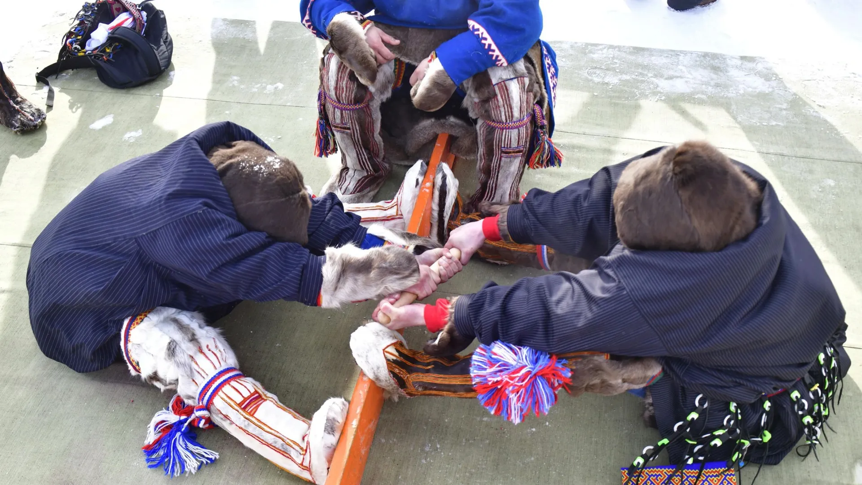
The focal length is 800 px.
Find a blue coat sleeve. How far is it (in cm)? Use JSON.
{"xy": [560, 315], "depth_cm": 138.5}
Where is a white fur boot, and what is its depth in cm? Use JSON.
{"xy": [221, 400], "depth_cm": 153.9}
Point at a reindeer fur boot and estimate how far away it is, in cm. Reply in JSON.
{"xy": [456, 368], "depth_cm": 155.4}
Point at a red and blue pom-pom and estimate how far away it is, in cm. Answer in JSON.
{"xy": [517, 380], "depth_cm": 142.8}
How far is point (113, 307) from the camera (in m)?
1.537
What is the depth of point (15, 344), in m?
1.771
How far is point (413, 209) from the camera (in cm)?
187.0
